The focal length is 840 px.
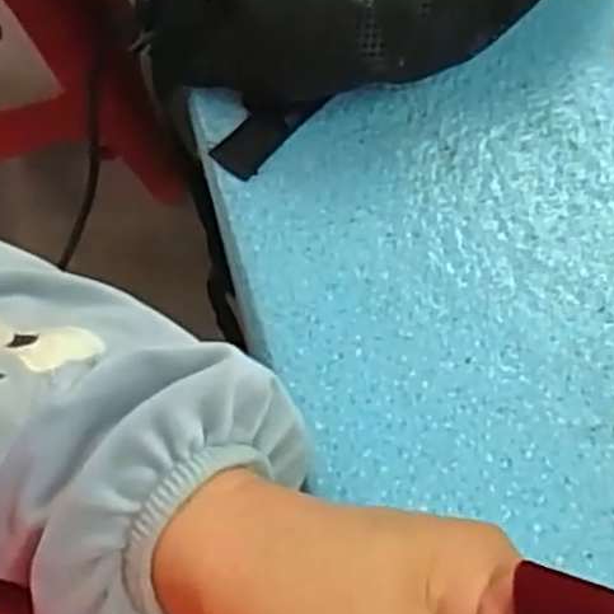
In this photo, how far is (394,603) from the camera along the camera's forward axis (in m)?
0.209

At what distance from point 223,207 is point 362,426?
128 mm

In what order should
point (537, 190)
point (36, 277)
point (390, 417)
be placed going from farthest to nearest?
point (537, 190), point (390, 417), point (36, 277)

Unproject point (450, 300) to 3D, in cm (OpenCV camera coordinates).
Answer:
(6.4, -0.3, 36.7)

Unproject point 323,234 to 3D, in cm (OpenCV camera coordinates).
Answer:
(0.8, -3.4, 38.8)

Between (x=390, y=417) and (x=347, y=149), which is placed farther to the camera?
(x=347, y=149)

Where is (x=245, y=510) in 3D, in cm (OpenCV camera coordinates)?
(-1.6, 5.7, 24.3)

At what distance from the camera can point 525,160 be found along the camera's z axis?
39.5 cm

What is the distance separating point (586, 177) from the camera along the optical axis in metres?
0.386

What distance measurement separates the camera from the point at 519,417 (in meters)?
0.340

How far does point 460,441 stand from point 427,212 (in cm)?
11.1

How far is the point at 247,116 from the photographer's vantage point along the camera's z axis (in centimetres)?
41.8

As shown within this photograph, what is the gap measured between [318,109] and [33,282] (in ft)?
0.543

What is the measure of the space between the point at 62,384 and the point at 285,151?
0.603ft

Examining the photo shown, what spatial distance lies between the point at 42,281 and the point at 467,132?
209 millimetres

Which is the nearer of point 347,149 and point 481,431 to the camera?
point 481,431

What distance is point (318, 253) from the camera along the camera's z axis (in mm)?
383

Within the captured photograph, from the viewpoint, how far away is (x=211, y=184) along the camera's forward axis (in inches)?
16.04

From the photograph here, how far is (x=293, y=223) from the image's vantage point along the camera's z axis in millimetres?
392

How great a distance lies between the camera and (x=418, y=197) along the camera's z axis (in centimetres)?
39.2

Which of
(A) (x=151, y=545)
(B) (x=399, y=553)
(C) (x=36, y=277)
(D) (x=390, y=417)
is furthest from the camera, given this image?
(D) (x=390, y=417)

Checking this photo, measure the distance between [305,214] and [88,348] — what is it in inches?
5.66

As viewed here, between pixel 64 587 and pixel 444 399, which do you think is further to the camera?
pixel 444 399
